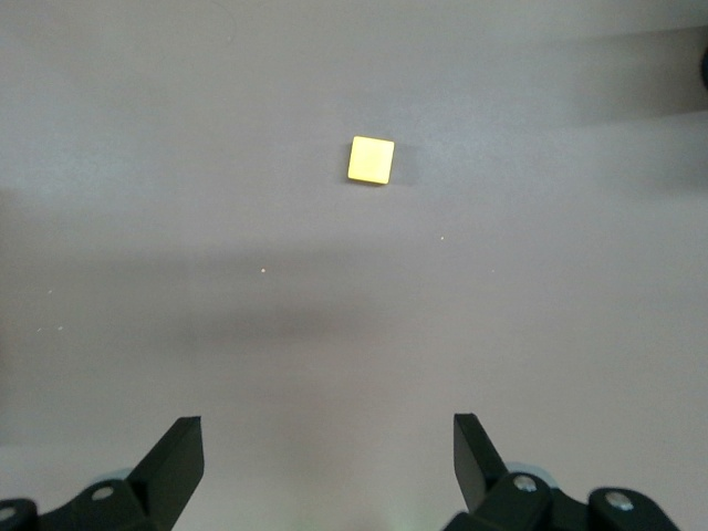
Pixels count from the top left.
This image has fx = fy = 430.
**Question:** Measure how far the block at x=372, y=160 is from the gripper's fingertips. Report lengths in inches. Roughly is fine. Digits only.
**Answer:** 16

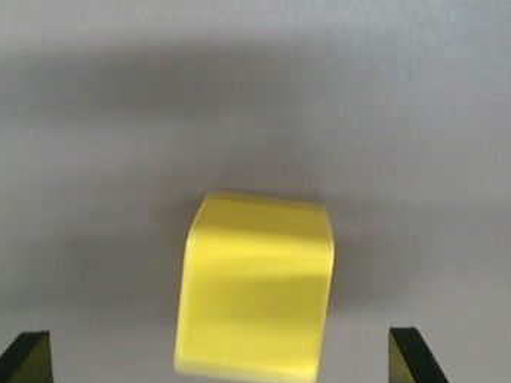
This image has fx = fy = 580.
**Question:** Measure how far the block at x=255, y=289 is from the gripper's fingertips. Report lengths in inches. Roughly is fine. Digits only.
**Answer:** 1

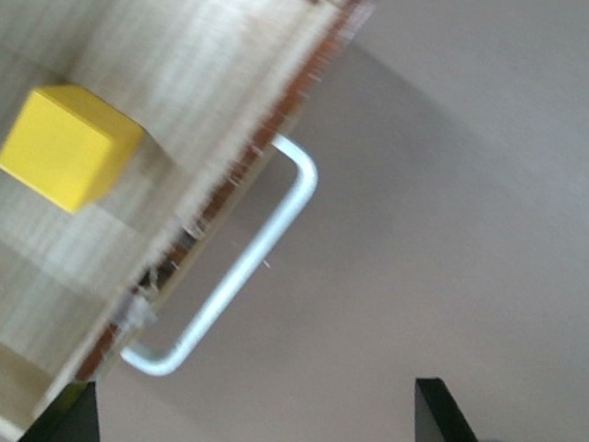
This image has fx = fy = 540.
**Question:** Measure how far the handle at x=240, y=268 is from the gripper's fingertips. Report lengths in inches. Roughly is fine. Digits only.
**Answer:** 6

